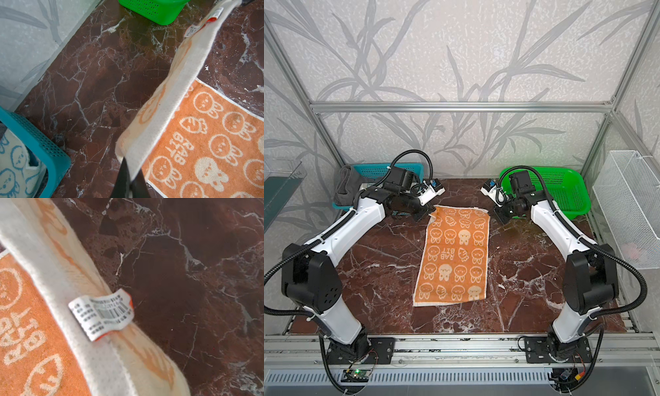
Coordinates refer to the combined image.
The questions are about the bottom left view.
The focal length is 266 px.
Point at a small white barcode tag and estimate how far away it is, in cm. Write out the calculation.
Location: (102, 315)
Edges: (97, 297), (112, 331)
Size in pixels = √((112 − 97)² + (331 − 297)²) = 37 px
True size ≈ 1.4 cm
Depth = focal length × true size / size in pixels = 266 × 1.4 / 37 = 10.1 cm
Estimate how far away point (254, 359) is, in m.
0.266
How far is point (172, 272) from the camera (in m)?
0.301
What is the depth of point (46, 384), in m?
0.281
